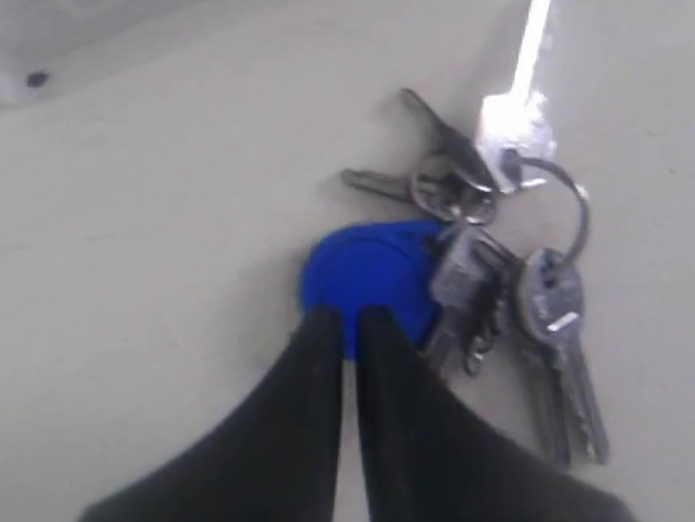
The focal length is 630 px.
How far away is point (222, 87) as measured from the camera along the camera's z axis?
0.154 metres

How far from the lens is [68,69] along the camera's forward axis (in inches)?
5.98

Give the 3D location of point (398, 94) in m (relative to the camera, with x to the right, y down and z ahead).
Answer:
(0.013, -0.042, 0.158)

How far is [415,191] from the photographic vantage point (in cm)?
15.1

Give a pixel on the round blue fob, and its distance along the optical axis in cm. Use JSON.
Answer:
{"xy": [365, 278], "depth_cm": 14.3}

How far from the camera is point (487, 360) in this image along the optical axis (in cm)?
15.3

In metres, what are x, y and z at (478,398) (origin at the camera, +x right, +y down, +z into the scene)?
(0.031, 0.033, 0.154)

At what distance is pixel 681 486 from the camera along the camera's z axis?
15.6 cm

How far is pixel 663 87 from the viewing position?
0.535 feet

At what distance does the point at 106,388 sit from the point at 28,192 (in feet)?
0.162

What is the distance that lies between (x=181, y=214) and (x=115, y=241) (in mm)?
16

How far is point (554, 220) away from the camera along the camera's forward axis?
15.9cm

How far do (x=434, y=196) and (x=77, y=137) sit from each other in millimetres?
87

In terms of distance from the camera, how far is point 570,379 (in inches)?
5.94

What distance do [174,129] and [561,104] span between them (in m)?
0.097
